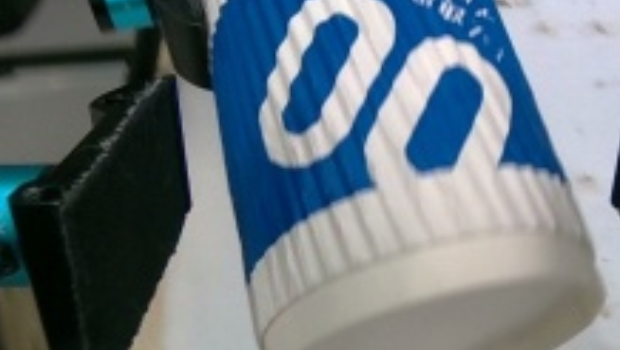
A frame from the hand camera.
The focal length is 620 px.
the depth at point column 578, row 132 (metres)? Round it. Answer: Depth: 0.33 metres.
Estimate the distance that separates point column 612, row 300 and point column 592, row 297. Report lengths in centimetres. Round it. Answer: 19 centimetres or so.
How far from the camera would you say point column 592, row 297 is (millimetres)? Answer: Point column 592, row 297 sits about 94 millimetres away.
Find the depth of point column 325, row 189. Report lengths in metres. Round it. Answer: Looks like 0.09 metres.
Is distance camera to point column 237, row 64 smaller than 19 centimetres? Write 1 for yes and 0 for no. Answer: 1
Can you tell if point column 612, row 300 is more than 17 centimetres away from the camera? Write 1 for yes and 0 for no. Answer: 1
